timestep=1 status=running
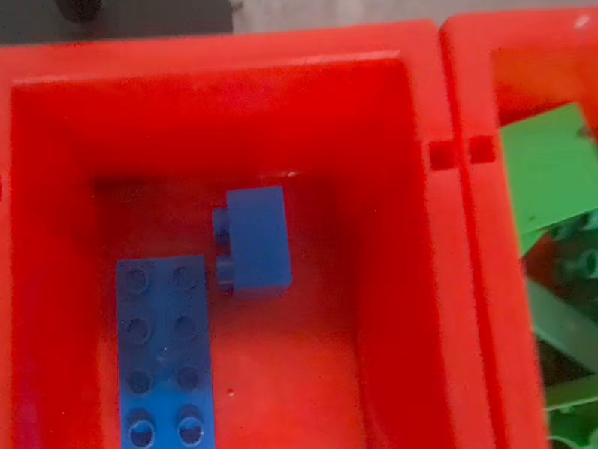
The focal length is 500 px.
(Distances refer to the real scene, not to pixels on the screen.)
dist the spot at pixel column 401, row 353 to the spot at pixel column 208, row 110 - 8.8 cm
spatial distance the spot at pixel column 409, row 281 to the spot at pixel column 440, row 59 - 5.4 cm
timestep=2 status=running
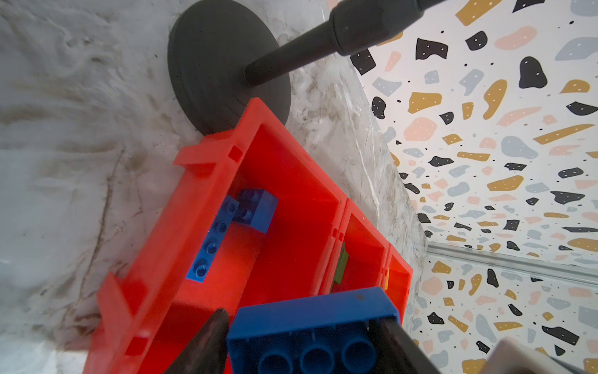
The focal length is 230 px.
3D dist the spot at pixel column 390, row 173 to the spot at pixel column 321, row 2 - 32.1 cm
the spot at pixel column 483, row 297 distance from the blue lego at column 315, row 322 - 82.5 cm
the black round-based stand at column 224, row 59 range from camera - 18.0 cm
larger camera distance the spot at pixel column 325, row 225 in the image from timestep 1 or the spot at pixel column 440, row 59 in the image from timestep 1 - the spot at pixel column 325, row 225 in the image from timestep 1
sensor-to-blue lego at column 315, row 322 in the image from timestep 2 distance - 7.8 cm
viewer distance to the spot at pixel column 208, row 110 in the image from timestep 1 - 15.1 cm
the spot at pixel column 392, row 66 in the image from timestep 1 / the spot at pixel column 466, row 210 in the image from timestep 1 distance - 4.1 cm
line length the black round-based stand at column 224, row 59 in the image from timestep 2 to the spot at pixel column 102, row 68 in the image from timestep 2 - 7.8 cm
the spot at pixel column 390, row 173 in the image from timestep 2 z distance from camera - 48.7 cm
